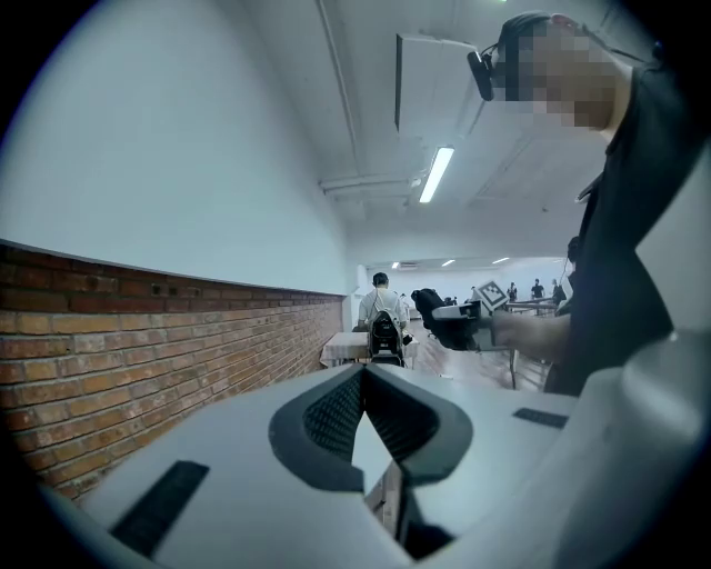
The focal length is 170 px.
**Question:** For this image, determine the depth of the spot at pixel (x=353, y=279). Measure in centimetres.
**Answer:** 363.3 cm

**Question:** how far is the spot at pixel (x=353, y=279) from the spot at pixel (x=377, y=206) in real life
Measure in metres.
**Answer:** 1.627 m

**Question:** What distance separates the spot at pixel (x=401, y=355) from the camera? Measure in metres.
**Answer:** 1.535 m

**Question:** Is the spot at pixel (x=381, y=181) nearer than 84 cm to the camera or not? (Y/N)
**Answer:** N

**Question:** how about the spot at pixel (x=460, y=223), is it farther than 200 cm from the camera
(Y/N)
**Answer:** Y

